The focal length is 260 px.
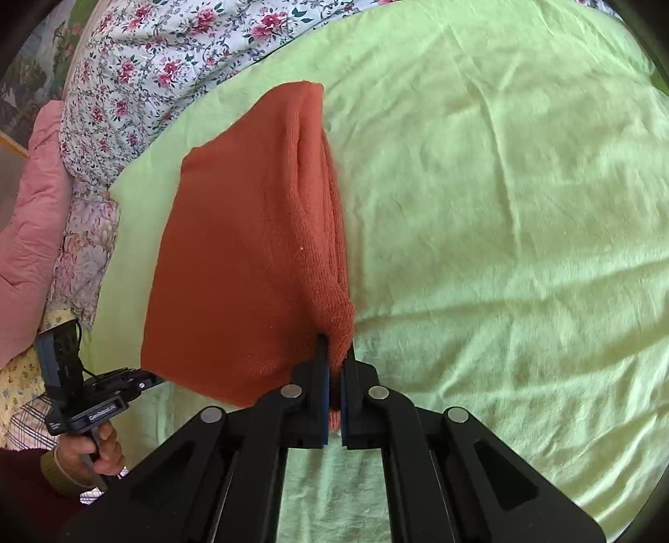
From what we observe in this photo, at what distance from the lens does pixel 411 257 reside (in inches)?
5.06

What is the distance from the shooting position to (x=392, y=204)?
5.69 inches

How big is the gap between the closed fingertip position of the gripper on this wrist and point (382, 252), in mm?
56

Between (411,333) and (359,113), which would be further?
(359,113)

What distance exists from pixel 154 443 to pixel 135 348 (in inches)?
6.24

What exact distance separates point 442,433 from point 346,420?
3.0 centimetres

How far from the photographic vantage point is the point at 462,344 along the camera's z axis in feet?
0.332

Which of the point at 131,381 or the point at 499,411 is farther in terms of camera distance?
the point at 131,381

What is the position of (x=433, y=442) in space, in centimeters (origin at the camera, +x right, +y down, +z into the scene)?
(3.1, 5.2, 6.3)

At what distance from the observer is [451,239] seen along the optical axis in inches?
4.69

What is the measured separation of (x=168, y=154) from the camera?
15.06 inches

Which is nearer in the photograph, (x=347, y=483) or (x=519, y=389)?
(x=519, y=389)

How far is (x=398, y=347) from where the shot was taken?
119 millimetres

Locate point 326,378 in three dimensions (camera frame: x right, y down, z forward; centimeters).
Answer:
(-0.2, 3.7, 8.8)

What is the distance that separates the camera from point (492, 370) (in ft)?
0.298

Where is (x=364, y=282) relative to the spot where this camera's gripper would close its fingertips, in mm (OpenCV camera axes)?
(16, -33, 11)

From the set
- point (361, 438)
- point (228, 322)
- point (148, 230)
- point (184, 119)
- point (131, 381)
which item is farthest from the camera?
point (148, 230)

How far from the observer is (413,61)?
0.574 feet

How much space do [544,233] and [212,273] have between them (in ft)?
0.643

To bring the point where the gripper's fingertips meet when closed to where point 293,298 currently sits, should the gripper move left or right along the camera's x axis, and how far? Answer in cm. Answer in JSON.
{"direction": "left", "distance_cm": 2.2}

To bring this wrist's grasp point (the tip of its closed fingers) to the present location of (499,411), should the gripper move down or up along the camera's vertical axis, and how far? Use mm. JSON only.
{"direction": "down", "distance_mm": 22}

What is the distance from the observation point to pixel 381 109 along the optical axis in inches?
6.98

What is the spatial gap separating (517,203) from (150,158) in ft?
2.054

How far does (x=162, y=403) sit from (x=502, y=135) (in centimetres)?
42.6

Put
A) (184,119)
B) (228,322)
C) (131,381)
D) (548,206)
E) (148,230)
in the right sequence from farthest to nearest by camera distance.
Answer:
1. (148,230)
2. (184,119)
3. (131,381)
4. (228,322)
5. (548,206)

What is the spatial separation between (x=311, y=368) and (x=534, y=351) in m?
0.096

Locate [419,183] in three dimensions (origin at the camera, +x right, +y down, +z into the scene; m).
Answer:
(0.051, -0.054, 0.138)
